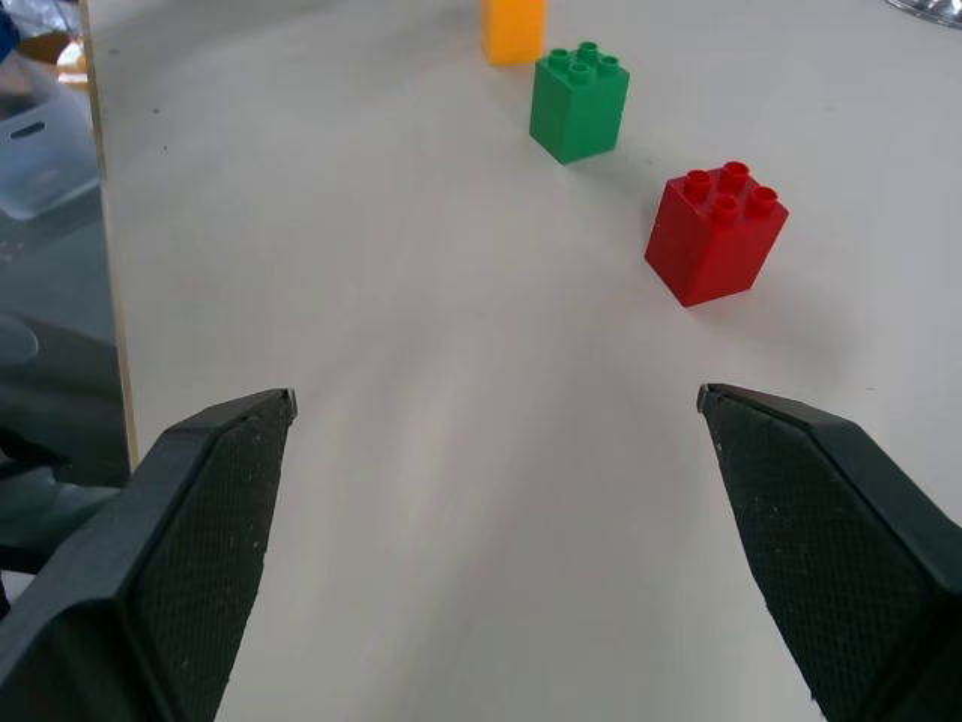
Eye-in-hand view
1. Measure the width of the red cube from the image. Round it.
4 cm.
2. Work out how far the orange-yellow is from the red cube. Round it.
20 cm.
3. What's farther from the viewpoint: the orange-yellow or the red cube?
The orange-yellow.
